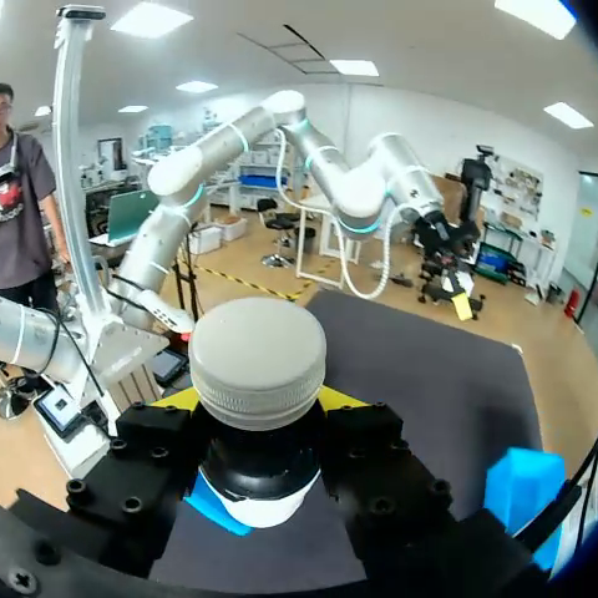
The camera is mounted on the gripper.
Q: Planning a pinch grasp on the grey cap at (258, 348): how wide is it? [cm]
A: Approximately 4.4 cm.
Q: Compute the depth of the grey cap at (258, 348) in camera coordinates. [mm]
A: The camera is 86 mm from the grey cap at (258, 348).
